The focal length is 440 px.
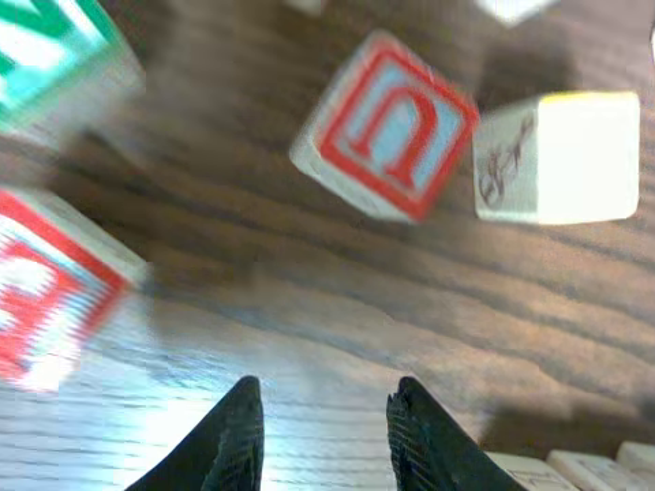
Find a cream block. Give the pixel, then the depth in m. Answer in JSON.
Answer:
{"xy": [561, 156], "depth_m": 0.108}

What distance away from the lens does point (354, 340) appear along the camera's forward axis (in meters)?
0.132

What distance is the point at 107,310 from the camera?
0.086 m

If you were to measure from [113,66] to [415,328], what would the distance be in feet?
0.345

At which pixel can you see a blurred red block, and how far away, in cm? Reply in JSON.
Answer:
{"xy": [10, 284], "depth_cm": 8.2}

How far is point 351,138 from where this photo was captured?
0.095 meters

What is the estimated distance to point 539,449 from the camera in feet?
0.504

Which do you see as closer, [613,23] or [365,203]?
[365,203]

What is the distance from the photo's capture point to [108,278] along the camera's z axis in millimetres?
86

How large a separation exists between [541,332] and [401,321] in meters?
0.051

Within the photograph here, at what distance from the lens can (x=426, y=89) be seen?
0.321ft

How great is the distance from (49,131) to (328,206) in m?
0.069

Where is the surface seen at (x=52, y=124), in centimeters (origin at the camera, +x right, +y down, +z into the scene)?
(-5.8, -2.5, 9.2)

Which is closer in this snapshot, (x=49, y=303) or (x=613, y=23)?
(x=49, y=303)

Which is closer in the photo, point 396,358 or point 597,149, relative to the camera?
point 597,149

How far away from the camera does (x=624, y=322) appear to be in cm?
15.7

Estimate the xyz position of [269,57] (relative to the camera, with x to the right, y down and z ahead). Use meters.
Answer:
(-0.015, -0.050, 0.118)

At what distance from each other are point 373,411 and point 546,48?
125mm

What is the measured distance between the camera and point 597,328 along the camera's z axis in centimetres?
15.4
